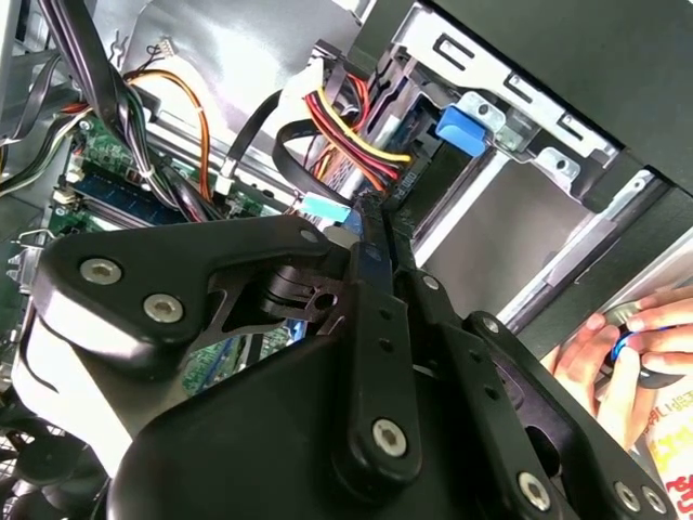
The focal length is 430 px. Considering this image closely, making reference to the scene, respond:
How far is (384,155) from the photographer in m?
0.150

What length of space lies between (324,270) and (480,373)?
4.6 centimetres

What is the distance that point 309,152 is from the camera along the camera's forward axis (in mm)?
282

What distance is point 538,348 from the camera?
0.570 ft

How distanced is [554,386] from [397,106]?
0.353 ft

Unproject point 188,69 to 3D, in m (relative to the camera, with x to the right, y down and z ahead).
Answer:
(-0.101, -0.122, 0.278)

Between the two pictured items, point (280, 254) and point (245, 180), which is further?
point (245, 180)

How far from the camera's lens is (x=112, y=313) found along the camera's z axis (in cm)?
6.5

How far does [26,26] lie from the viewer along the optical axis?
253 mm

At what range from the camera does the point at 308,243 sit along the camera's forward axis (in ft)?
0.358

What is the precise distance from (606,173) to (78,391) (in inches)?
6.17

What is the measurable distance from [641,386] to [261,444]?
0.411 m

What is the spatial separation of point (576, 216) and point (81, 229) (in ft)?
1.053

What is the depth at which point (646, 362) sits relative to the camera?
0.340 m

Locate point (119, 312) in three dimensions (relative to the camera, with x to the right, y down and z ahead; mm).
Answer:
(-35, 8, 66)

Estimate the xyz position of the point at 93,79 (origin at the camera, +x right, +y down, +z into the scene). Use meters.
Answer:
(-0.098, -0.070, 0.167)

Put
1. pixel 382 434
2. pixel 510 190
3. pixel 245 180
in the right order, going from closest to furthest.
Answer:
pixel 382 434 < pixel 510 190 < pixel 245 180

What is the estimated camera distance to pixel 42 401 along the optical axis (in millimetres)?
78

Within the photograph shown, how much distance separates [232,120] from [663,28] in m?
0.246

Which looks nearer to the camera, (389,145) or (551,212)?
(389,145)

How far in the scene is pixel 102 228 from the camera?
12.58 inches

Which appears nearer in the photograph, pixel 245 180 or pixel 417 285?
pixel 417 285

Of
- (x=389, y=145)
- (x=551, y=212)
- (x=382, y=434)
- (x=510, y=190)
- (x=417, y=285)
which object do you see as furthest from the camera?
(x=510, y=190)
